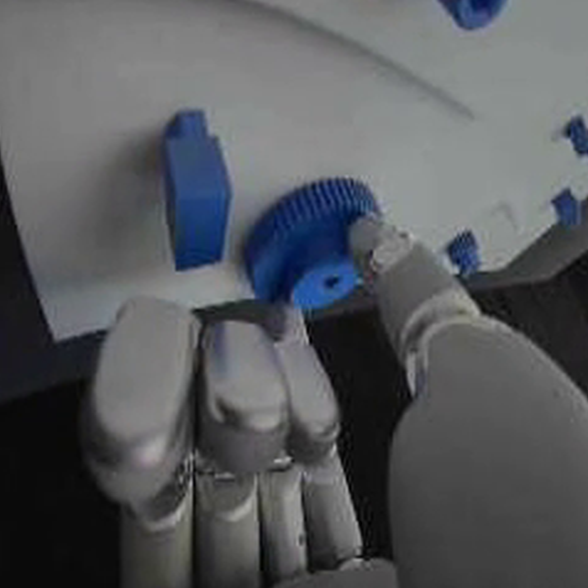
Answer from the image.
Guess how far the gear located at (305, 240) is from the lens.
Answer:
Looks like 13.5cm.
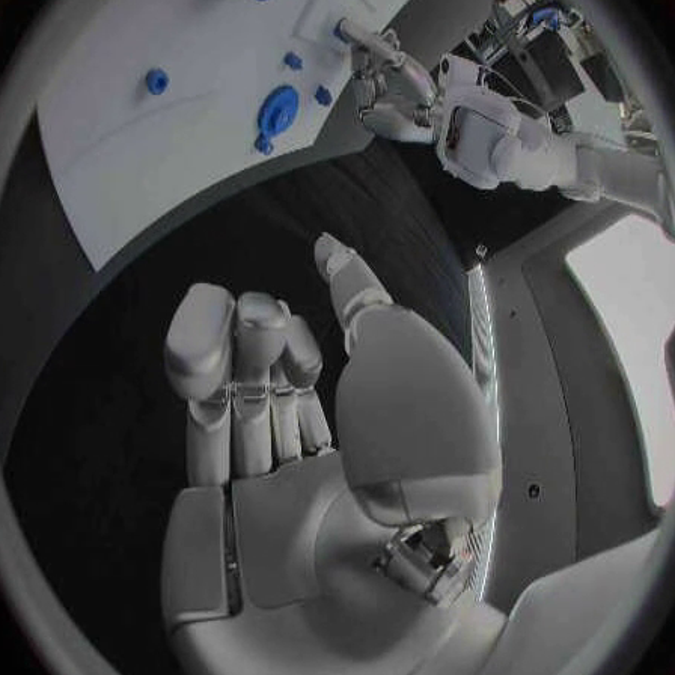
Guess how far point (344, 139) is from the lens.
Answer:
Looks like 43.6cm.
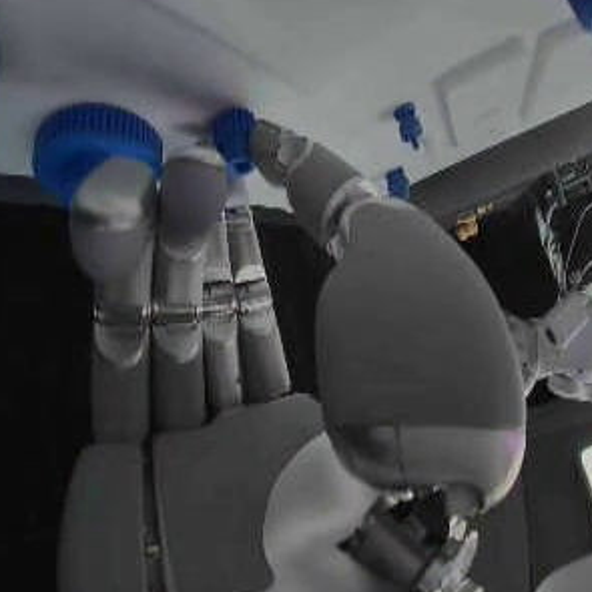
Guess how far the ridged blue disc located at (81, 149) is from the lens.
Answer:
Looks like 8.0cm.
